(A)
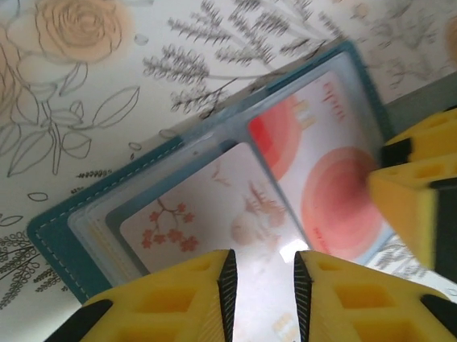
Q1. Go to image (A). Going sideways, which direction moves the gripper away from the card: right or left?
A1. Left.

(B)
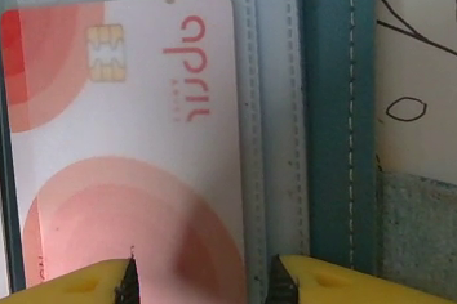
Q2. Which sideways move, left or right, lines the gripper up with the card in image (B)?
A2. Left.

